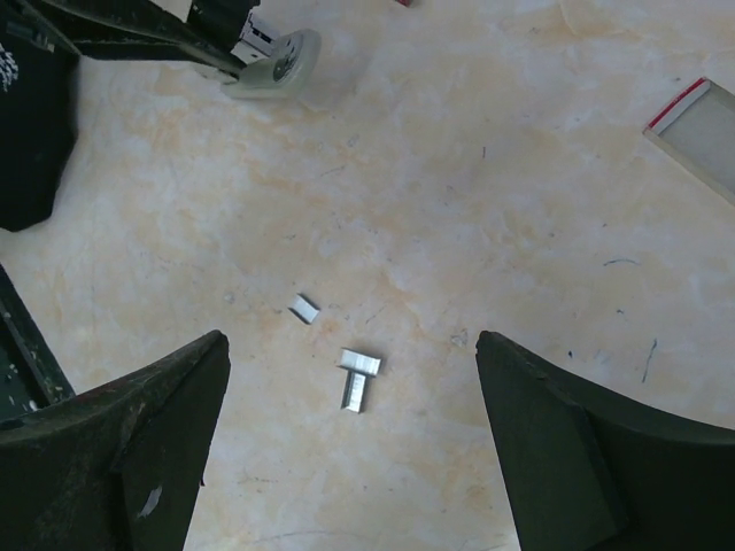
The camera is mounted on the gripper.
(1) Which has more distance from the camera: the surface at [185, 168] or the stapler at [276, 57]?
Solution: surface at [185, 168]
(2) Could you estimate how far the staples at [358, 365] is from the camera, in m? Leave out the unit.
Solution: 0.285
(3) Along the viewing direction, how far away is the surface at [635, 186], in m? Leave out the unit.
Solution: 0.251
(4) Of the surface at [539, 375] and the surface at [237, 406], which one is farther from the camera?
Solution: surface at [237, 406]
